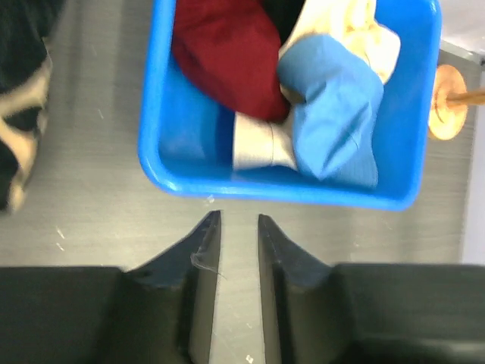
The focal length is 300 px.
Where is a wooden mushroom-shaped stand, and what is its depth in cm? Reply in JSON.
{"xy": [450, 102], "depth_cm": 59.8}
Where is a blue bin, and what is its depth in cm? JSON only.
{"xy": [186, 128], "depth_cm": 39.2}
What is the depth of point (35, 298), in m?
0.031
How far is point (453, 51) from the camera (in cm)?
64.7
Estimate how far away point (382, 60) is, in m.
0.405
